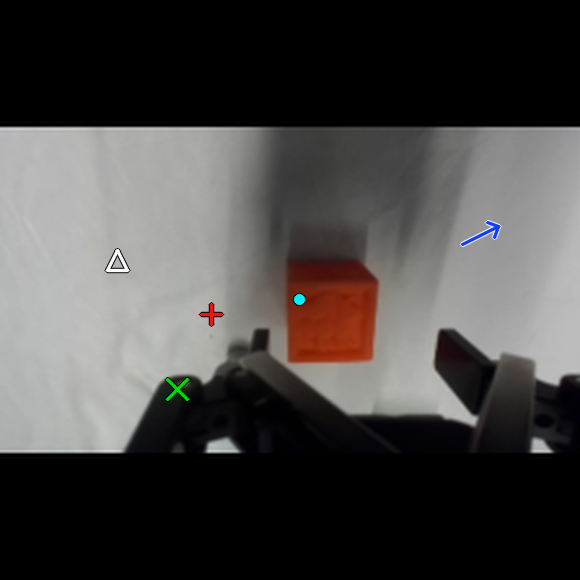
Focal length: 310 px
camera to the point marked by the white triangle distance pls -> The depth is 0.231 m.
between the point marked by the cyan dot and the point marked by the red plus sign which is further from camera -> The point marked by the red plus sign, it's more distant.
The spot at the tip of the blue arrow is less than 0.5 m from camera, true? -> Yes
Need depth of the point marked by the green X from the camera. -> 0.098 m.
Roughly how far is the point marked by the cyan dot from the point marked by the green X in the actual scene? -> I'd say 0.104 m.
